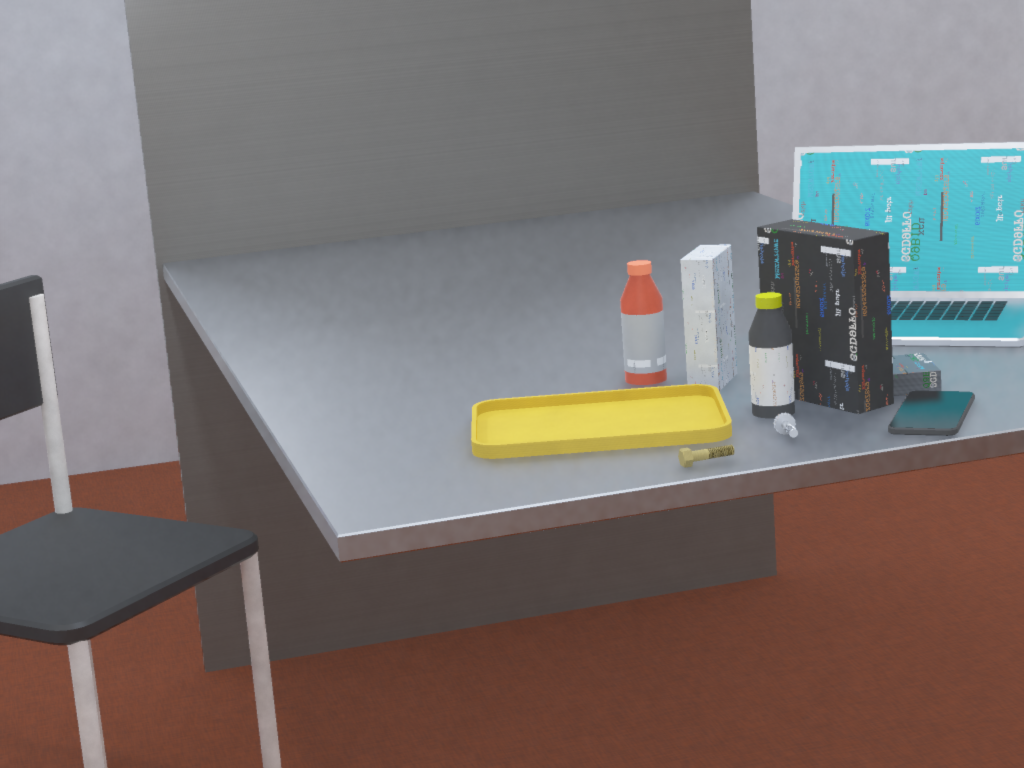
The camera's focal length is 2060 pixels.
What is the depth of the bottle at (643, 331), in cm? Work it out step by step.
True span ≈ 15.5 cm
Edge pixels: (639, 261), (646, 384)
Span in the image = √((646 - 639)² + (384 - 261)²) = 123 px
Distance = focal length × true span / span in the image = 2060 × 15.5 / 123 = 259.6 cm
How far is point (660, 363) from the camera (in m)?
2.588
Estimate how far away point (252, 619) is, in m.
3.179
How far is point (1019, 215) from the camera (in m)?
2.854
